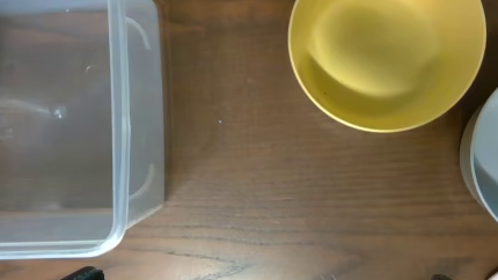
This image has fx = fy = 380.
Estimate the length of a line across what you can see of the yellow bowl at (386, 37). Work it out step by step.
True size ≈ 11.7 cm
Opposite edges: (288, 45), (484, 45)
Size in pixels = 484 - 288 = 196 px
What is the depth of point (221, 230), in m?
0.286
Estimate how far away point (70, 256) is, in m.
0.192
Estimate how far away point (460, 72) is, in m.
0.235
